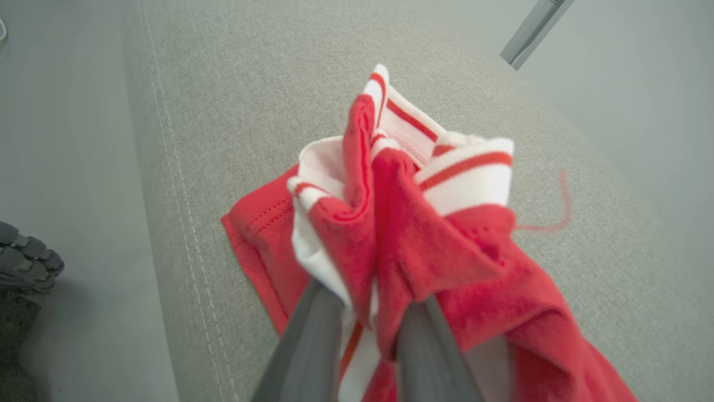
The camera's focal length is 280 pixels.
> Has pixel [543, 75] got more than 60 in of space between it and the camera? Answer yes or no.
No.
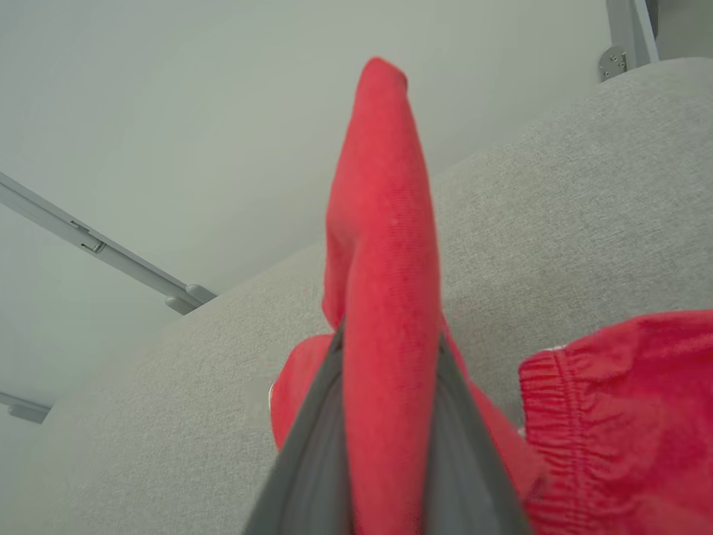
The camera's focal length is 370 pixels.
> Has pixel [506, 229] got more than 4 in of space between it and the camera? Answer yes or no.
Yes.
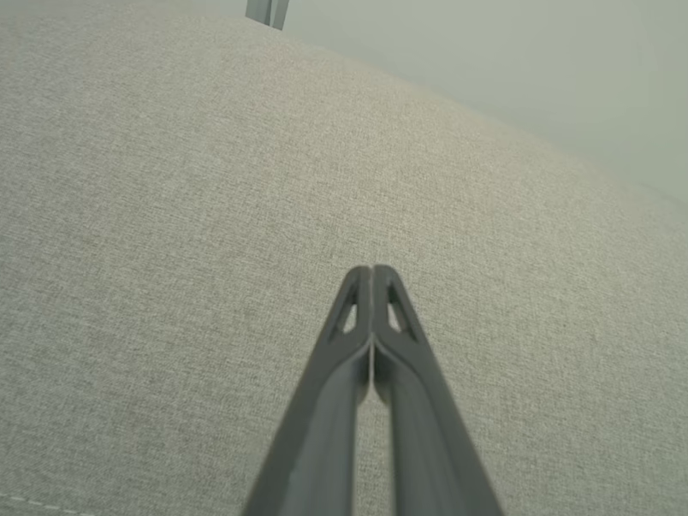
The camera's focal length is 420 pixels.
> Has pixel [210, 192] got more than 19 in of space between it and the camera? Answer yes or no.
No.
